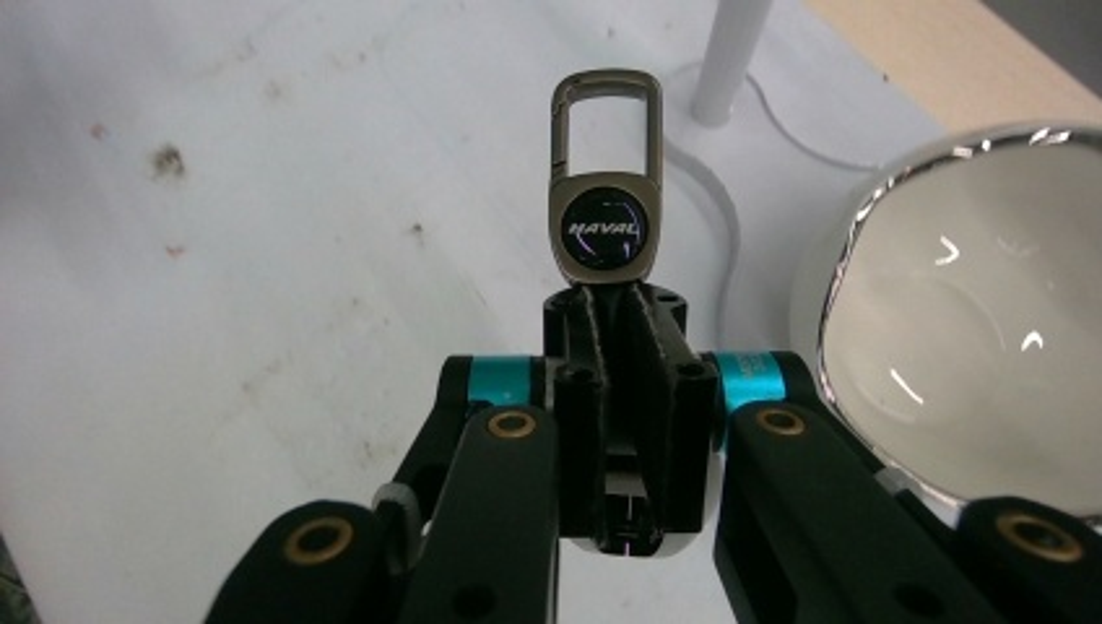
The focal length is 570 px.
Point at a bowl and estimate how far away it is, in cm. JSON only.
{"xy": [970, 313], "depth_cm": 24.3}
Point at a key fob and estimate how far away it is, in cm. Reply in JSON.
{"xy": [604, 196], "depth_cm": 10.6}
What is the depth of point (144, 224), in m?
0.316
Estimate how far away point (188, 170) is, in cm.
32.2
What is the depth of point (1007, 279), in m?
0.226
